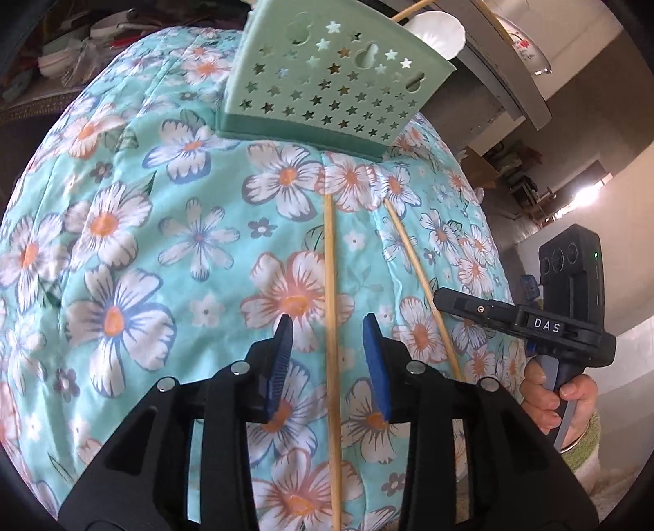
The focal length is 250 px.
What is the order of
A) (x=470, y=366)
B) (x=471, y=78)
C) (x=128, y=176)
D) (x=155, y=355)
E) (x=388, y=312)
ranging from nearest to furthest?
1. (x=155, y=355)
2. (x=128, y=176)
3. (x=388, y=312)
4. (x=470, y=366)
5. (x=471, y=78)

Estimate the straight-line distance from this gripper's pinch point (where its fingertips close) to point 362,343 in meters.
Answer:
0.039

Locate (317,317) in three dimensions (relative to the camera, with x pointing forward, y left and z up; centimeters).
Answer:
(14.8, 0.7, -3.5)

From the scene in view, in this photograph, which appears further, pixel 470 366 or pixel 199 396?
pixel 470 366

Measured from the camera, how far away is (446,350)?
189mm

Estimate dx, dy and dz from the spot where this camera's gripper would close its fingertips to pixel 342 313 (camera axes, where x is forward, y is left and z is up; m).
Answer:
(0.028, -0.009, 0.001)

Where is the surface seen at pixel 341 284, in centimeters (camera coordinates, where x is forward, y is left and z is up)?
(16.7, -0.8, -1.6)

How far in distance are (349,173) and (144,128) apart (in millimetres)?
180

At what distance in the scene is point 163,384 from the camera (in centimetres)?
6.3

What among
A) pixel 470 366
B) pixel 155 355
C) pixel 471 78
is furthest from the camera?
pixel 471 78

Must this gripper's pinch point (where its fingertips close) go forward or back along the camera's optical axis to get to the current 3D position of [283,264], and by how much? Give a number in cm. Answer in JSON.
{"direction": "forward", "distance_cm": 2.2}

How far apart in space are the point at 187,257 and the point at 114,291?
4.8cm

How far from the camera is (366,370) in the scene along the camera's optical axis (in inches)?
5.79

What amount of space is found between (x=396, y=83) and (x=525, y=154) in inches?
185.00

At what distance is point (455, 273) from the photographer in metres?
0.238

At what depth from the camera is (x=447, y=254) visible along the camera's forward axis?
24.5 cm

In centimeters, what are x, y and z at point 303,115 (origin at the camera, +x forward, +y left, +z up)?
(18.9, 2.2, 12.3)

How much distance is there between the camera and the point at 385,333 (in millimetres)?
167

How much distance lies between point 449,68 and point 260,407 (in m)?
0.277

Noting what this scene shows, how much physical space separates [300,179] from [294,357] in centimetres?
12.9

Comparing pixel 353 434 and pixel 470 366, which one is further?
pixel 470 366

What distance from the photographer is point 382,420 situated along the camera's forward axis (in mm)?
136

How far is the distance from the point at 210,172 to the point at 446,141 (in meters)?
0.627

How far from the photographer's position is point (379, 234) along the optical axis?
0.207m

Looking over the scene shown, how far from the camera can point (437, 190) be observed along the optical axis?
0.296 m

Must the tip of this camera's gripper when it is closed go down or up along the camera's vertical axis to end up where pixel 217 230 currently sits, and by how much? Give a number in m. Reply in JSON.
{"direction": "up", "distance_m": 0.052}

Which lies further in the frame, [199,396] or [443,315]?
[443,315]
